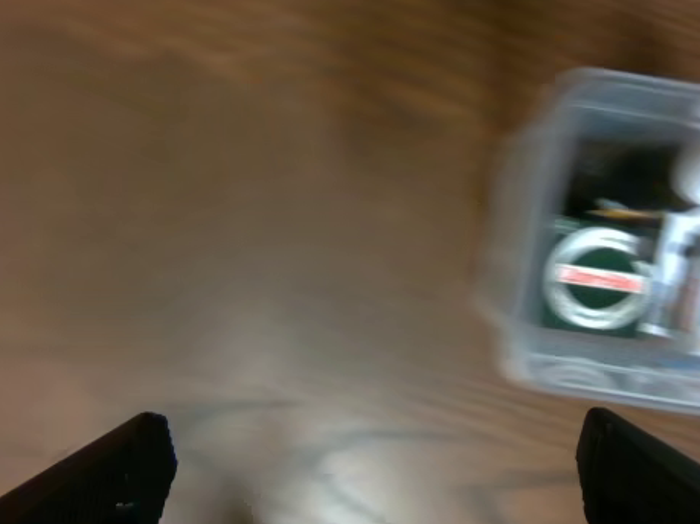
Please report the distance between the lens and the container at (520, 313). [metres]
0.301 m.

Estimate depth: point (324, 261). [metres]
0.297 m.

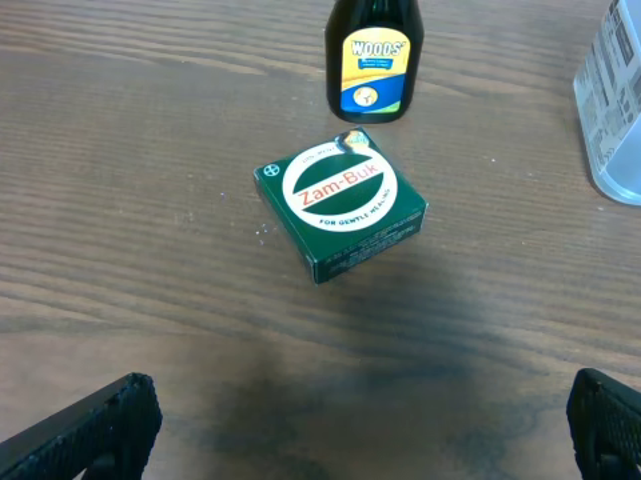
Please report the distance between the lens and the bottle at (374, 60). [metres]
0.232 m.

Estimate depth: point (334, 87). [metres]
0.252 m.

